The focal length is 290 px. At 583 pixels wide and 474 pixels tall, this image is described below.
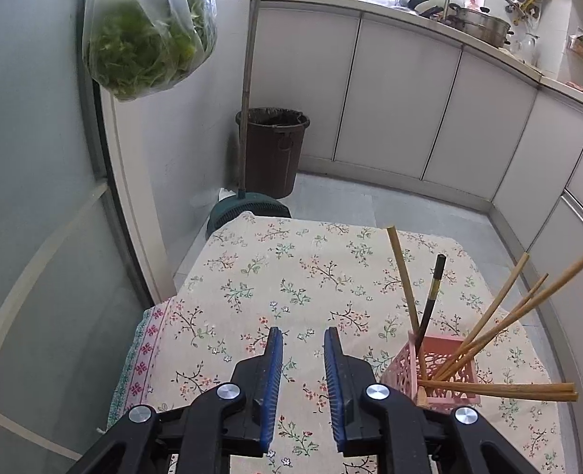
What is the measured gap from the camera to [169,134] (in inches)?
23.11

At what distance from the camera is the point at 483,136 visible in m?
0.993

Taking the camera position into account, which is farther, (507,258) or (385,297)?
(507,258)

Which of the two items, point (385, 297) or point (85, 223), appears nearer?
point (85, 223)

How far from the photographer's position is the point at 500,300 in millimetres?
233

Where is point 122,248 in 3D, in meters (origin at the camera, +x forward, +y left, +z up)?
(0.333, 0.220, -0.011)

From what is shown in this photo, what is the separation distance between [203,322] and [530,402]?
0.496m

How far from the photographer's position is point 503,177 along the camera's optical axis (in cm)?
108.3

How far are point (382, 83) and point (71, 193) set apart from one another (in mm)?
1072

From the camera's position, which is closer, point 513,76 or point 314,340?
point 314,340

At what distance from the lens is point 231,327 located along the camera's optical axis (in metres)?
0.355

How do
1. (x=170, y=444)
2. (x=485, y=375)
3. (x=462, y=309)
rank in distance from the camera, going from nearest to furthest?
(x=170, y=444) < (x=485, y=375) < (x=462, y=309)

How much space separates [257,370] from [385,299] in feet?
1.172

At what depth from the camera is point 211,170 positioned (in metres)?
0.916

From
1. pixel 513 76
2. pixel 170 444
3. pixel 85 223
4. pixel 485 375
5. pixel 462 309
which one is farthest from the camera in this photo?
pixel 513 76

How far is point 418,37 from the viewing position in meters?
0.813

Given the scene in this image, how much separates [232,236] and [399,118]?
89.0 cm

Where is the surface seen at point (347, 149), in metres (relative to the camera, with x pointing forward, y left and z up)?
(1.165, -0.229, 0.371)

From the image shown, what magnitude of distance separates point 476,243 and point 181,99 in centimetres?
116.9

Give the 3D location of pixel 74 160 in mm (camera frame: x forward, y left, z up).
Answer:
(218, 213, 81)

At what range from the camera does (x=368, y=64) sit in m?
0.921

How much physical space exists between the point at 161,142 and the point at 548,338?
1.300 m

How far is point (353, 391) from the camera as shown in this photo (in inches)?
2.95
